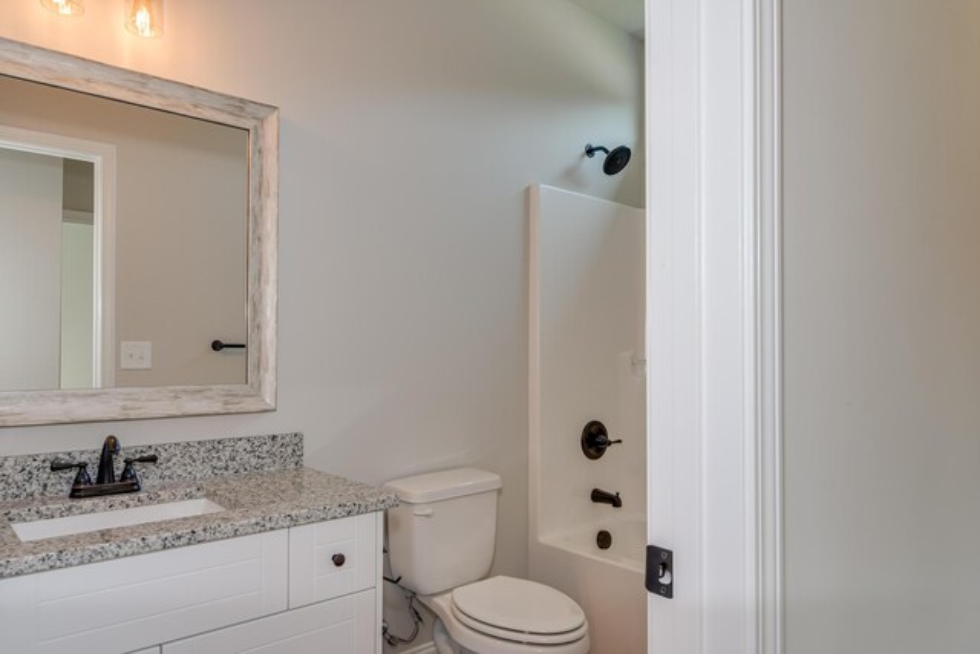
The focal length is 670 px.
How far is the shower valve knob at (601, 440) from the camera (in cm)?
304.7
